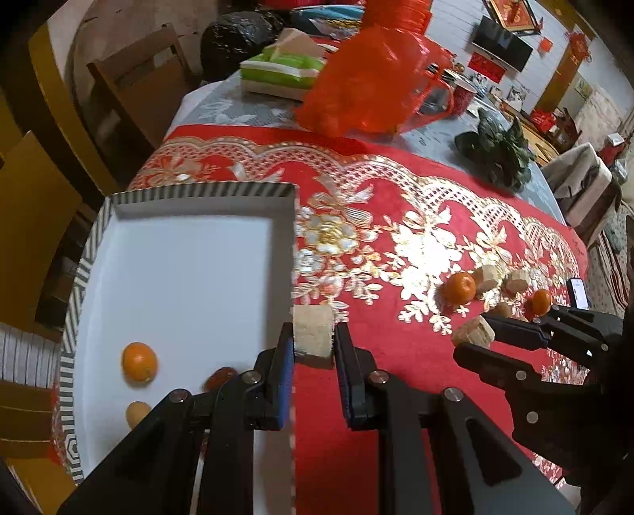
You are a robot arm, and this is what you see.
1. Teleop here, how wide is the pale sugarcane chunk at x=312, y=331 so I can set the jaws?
18 millimetres
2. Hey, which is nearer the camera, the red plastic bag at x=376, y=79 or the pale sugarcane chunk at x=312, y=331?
the pale sugarcane chunk
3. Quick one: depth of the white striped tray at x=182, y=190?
211 millimetres
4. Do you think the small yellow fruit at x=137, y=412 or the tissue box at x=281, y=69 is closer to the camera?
the small yellow fruit
